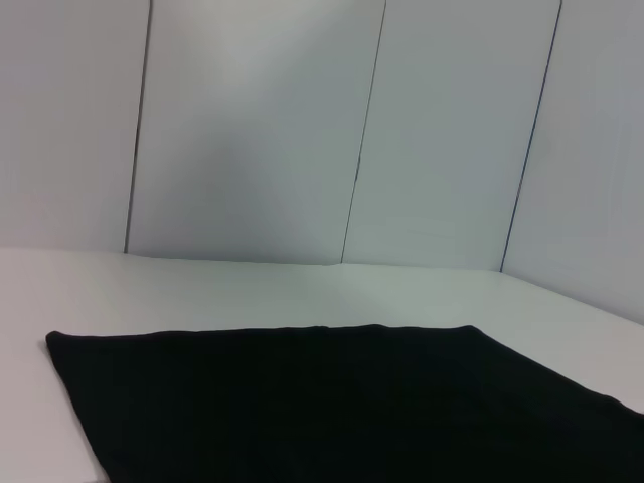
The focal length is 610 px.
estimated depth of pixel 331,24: 40.1 in
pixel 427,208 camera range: 47.3 in
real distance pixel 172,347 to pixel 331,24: 25.4 in
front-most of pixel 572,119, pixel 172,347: pixel 172,347
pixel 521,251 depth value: 50.5 in
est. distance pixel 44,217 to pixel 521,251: 35.8 in
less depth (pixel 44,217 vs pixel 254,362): pixel 254,362
